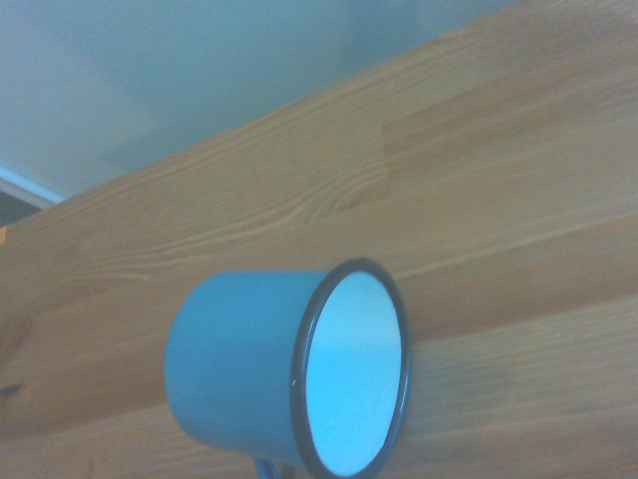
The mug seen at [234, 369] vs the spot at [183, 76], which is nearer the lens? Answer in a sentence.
Of the spot at [183, 76] and the mug seen at [234, 369], the one nearer the lens is the mug seen at [234, 369].

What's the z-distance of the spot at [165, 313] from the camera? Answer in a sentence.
The spot at [165, 313] lies at roughly 14.9 inches from the camera.

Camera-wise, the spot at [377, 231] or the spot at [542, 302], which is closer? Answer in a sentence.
The spot at [377, 231] and the spot at [542, 302] differ in depth, and the closer of them is the spot at [542, 302].

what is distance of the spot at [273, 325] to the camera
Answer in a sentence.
The scene depth at the spot at [273, 325] is 9.3 inches.

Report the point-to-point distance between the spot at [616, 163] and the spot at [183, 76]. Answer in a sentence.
Going straight from the spot at [616, 163] to the spot at [183, 76] covers 24.6 inches.

